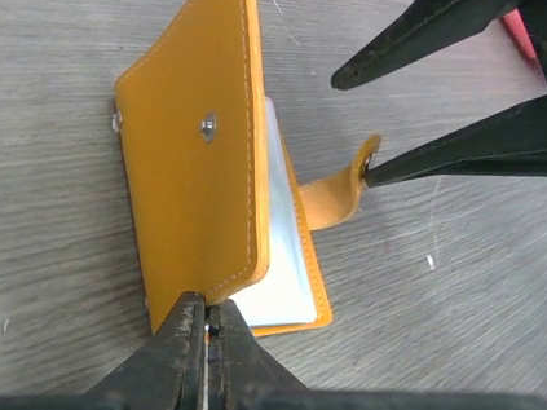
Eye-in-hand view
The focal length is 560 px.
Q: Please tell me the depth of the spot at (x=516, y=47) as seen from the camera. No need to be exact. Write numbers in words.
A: fifty-eight centimetres
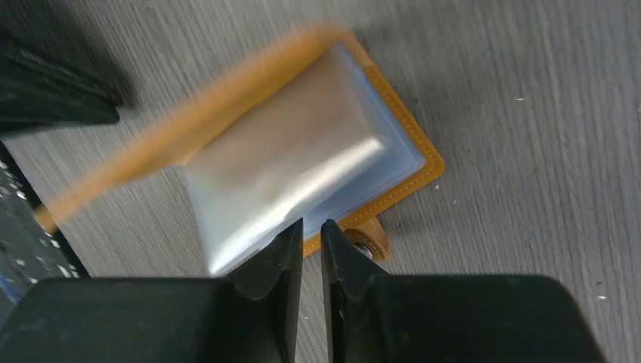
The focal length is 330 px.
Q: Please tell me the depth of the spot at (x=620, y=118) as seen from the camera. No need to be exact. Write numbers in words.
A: fourteen centimetres
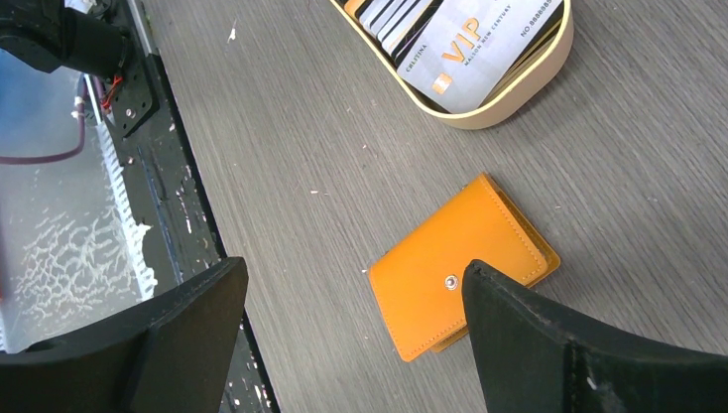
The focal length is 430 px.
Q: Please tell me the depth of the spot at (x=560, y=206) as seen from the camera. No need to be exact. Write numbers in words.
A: twenty-six centimetres
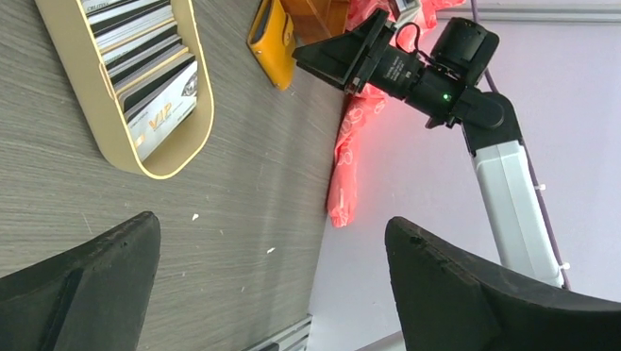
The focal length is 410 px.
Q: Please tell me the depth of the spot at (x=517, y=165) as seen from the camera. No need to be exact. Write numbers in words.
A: forty-nine centimetres
